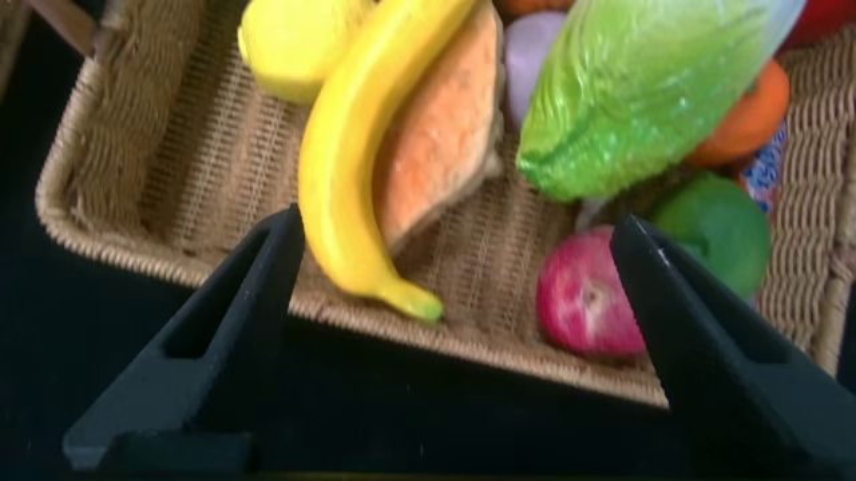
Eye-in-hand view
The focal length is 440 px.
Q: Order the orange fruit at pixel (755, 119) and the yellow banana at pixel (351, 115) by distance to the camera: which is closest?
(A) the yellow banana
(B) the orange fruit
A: A
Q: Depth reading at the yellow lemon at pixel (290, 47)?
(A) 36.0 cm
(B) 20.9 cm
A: B
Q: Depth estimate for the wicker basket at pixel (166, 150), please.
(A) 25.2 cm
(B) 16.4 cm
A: A
